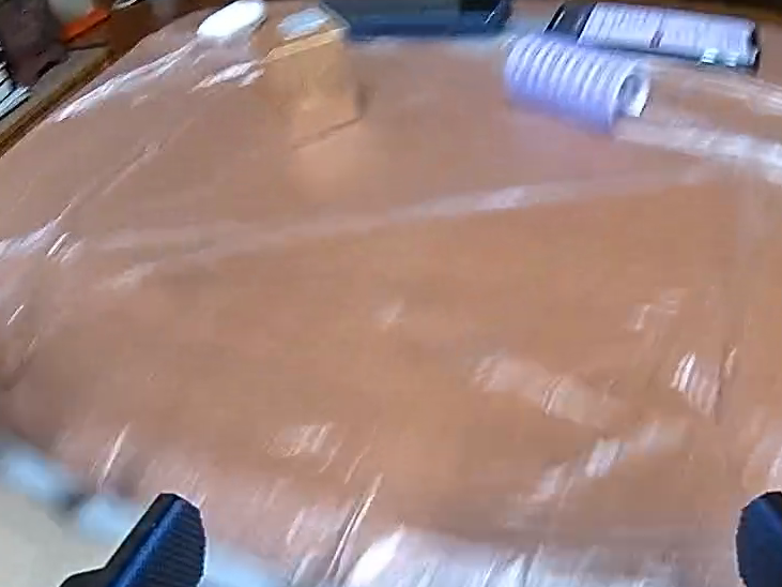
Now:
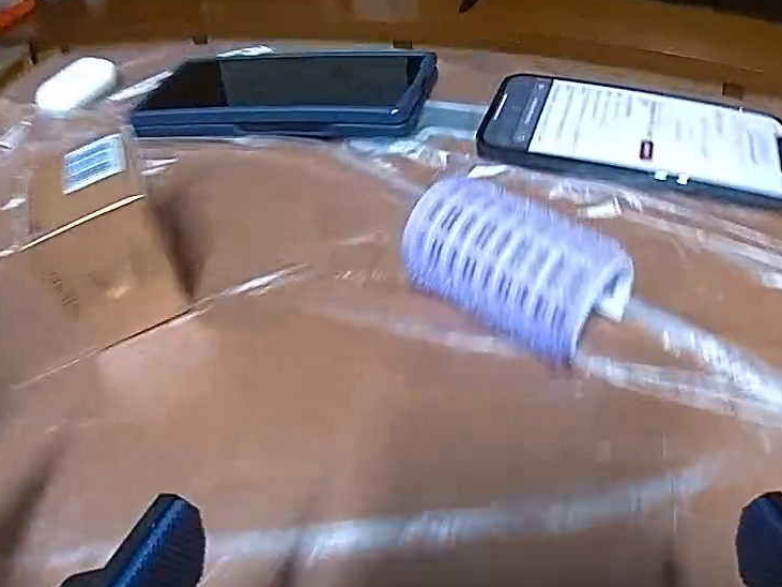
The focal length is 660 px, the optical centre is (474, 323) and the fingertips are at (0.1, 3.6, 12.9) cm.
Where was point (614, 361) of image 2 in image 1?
[635, 133]
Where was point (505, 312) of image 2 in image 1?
[568, 98]
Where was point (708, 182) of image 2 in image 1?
[699, 52]
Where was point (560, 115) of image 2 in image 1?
[599, 22]
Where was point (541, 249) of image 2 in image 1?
[591, 60]
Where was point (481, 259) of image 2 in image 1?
[555, 69]
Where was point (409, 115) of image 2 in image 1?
[496, 24]
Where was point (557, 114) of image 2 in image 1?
[598, 21]
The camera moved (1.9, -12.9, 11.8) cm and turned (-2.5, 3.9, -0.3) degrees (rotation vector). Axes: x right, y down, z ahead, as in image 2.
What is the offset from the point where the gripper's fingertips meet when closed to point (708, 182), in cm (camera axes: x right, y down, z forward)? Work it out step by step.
In image 1: (699, 52)
Lens distortion: too large to triangulate
Depth by eye ≈ 26.2 cm
Right of the camera ≈ 9.9 cm
Down from the camera ≈ -5.9 cm
Offset = (right, down, depth) - fingertips = (9.9, -5.9, 26.2) - (0.1, 3.6, 12.9) = (9.8, -9.5, 13.3) cm
Would the fingertips close on that exact spot? no
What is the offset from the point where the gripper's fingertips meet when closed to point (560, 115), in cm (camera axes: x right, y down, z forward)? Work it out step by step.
In image 1: (599, 22)
Lens distortion: too large to triangulate
Depth by eye ≈ 29.6 cm
Right of the camera ≈ 4.0 cm
Down from the camera ≈ -9.7 cm
Offset = (right, down, depth) - fingertips = (4.0, -9.7, 29.6) - (0.1, 3.6, 12.9) = (3.9, -13.3, 16.7) cm
Would the fingertips close on that exact spot? no
